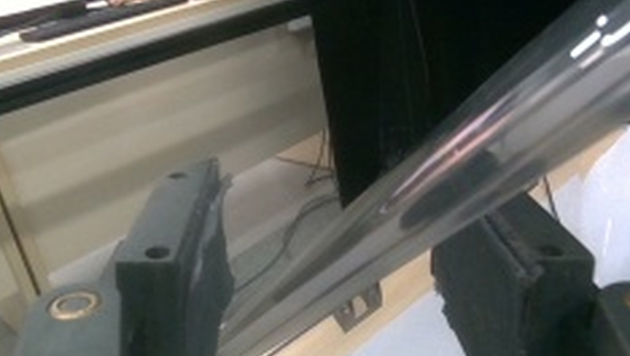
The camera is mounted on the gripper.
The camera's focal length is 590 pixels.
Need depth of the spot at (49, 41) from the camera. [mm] 1300
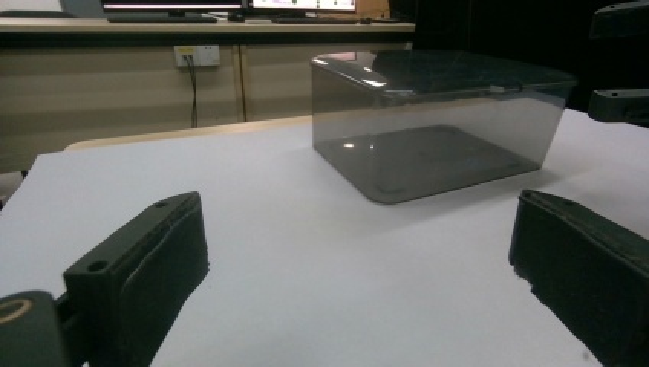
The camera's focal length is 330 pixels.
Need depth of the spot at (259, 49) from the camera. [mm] 1469
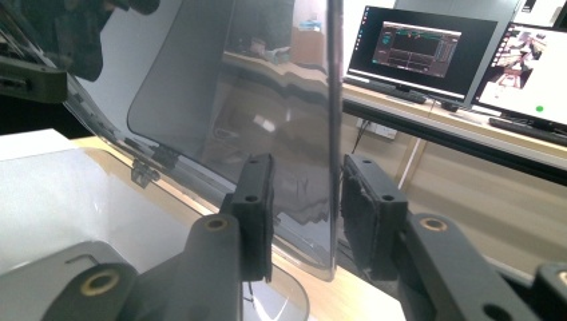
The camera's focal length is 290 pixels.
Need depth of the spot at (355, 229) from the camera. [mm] 89
